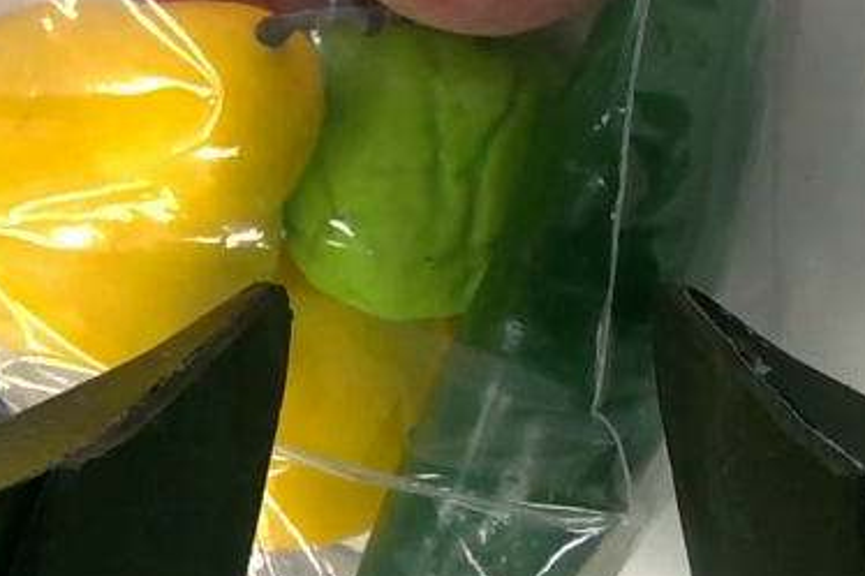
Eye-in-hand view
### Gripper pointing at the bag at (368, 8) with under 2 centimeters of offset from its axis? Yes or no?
No.

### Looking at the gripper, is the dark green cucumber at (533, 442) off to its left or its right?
Right.

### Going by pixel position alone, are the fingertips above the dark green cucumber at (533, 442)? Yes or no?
Yes.

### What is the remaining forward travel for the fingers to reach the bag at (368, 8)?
33 millimeters.

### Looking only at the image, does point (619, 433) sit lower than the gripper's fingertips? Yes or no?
Yes.

